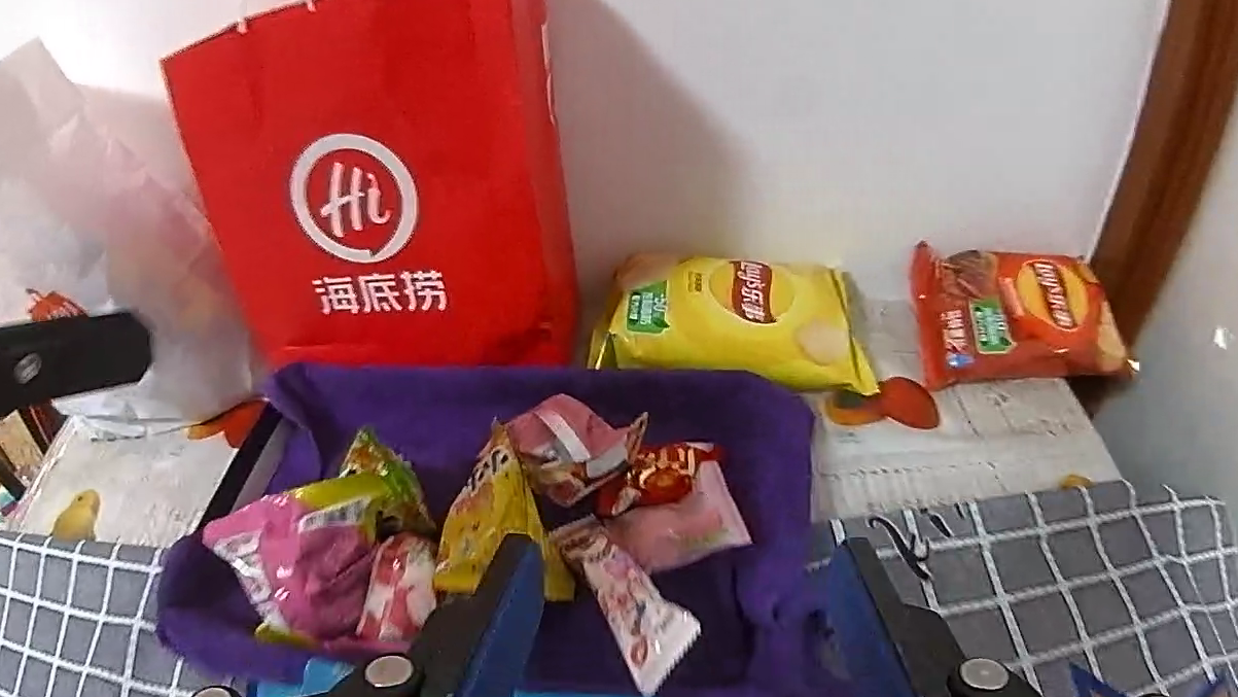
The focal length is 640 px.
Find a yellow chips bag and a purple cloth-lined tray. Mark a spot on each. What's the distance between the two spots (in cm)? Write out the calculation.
Yellow chips bag: pixel (737, 316), depth ≈ 42.1 cm
Purple cloth-lined tray: pixel (778, 429), depth ≈ 36.6 cm
Offset in the image plane ≈ 7.4 cm
Depth offset = 42.1 - 36.6 = 5.5 cm
Straight-line distance = √(offset in the image plane² + depth offset²) = √(7.4² + 5.5²) = 9.2 cm
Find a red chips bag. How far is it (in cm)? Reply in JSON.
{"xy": [1020, 316], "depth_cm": 43.5}
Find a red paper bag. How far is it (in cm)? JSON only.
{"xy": [387, 172], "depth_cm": 31.0}
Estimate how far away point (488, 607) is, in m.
0.090
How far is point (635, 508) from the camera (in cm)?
33.6
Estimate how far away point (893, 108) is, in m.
0.407
